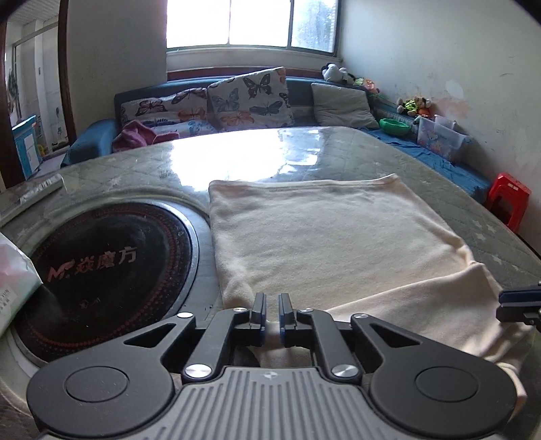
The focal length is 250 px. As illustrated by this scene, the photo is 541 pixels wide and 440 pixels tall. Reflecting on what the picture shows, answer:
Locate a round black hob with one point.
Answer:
[101, 271]

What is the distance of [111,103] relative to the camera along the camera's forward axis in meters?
1.366

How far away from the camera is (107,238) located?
24.5cm

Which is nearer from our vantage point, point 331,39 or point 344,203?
point 344,203

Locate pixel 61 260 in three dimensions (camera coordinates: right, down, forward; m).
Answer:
(-0.240, 0.025, 0.210)

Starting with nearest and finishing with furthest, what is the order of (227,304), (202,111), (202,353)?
(202,353), (227,304), (202,111)

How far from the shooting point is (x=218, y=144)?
0.468 metres

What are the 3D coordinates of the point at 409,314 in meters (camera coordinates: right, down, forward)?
(0.109, 0.060, 0.170)

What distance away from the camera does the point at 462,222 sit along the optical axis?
31.1cm

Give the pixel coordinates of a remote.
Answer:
(34, 193)

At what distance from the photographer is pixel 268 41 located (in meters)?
2.188

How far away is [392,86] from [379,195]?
2.509 metres

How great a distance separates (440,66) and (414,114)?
22.48 inches

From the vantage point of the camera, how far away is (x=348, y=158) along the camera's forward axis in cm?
44.9

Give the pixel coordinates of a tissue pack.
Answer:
[14,278]

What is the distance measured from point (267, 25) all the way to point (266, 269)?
3010mm

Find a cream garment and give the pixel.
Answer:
(338,237)

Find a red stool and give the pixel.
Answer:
(507,200)

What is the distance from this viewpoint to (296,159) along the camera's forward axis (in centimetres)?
42.4

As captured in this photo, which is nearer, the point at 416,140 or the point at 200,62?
the point at 416,140

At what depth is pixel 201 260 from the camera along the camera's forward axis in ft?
0.757

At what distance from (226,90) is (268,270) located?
1.757 m
